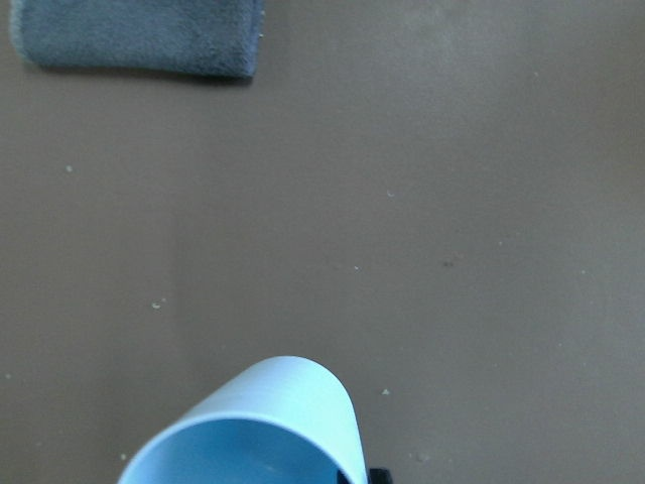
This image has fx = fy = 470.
Q1. In three-dimensional space, how far apart are the surface at (5, 387) and the surface at (259, 303)? Reply in plain English.
A1. The distance separating the surface at (5, 387) and the surface at (259, 303) is roughly 14.0 cm.

Q2. What is the direct line distance between the surface at (617, 74) and the surface at (85, 87)? Reply in plain English.
A2. Measured in 3D, the distance from the surface at (617, 74) to the surface at (85, 87) is 27.0 cm.

Q3. From the camera, how far is the surface at (85, 87)? Reply in plain English.
A3. The depth at the surface at (85, 87) is 24.5 cm.

